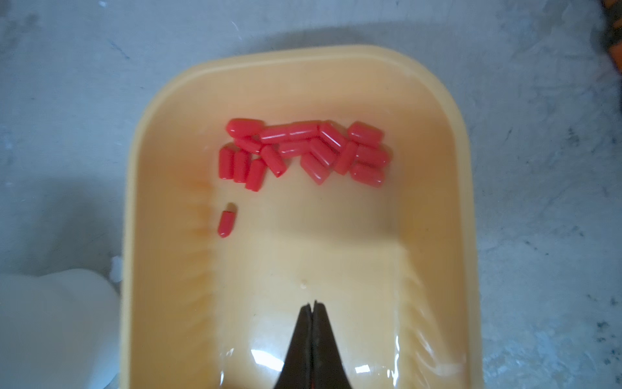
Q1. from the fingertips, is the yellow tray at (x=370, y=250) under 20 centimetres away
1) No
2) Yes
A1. 2

